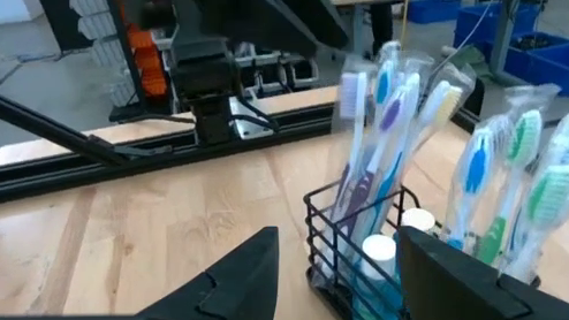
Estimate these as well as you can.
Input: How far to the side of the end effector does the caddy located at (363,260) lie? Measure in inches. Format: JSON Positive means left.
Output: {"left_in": -1.2}
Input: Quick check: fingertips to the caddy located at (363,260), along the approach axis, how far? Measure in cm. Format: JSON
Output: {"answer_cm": 11.7}
